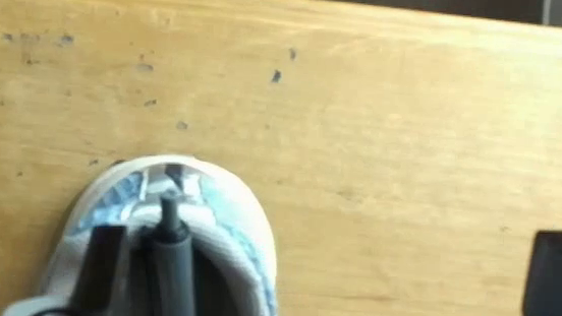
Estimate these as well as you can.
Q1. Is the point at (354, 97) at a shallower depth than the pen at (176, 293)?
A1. No

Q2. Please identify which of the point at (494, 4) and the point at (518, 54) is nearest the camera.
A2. The point at (518, 54)

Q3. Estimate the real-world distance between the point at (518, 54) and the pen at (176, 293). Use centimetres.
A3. 19.9 centimeters

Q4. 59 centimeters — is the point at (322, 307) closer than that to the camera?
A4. Yes

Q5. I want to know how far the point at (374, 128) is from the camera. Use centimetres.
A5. 31.4 centimeters

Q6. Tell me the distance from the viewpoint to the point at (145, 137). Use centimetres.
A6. 29.6 centimeters

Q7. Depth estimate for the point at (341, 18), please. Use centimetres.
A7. 31.6 centimeters

